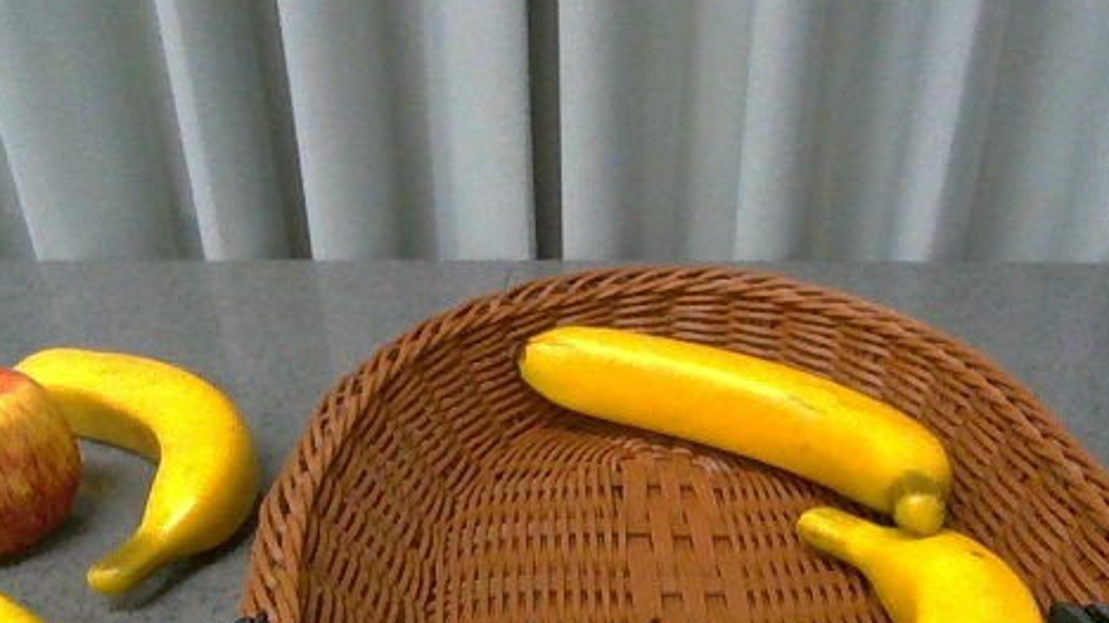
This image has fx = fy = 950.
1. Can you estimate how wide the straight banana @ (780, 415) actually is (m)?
About 0.040m.
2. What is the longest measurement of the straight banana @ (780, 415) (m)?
About 0.176m.
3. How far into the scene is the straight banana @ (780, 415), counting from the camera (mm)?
About 367mm.
